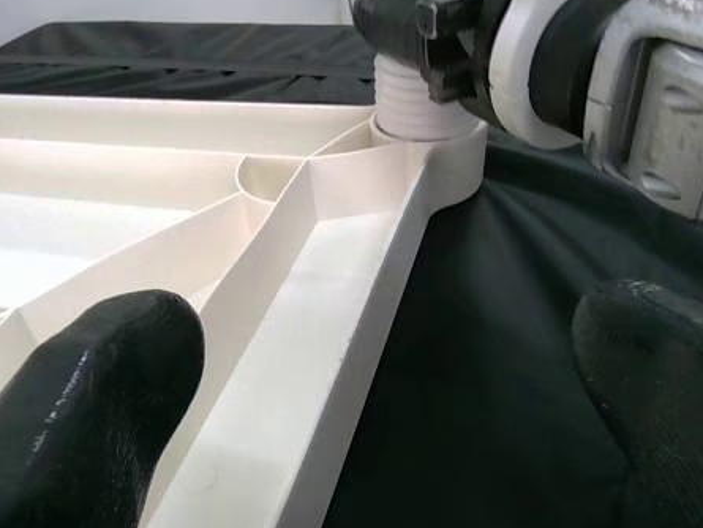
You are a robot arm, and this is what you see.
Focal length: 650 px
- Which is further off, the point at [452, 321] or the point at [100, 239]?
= point at [100, 239]
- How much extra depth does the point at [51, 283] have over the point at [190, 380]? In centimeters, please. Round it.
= 16
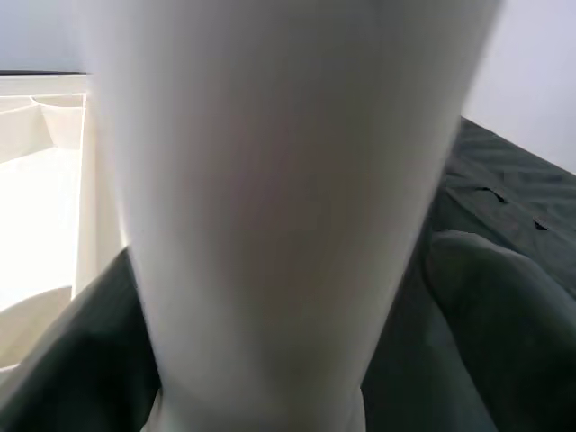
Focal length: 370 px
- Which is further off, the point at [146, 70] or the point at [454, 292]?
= point at [454, 292]
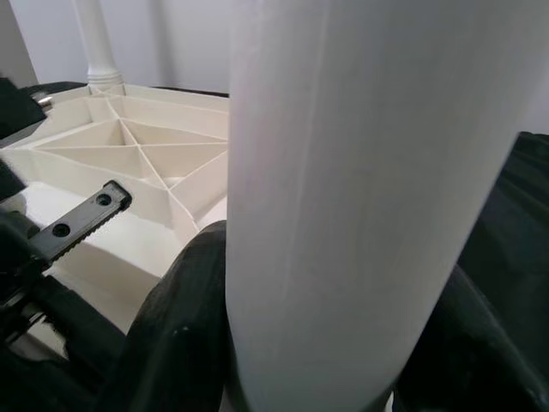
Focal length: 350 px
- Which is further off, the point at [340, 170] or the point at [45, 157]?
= point at [45, 157]
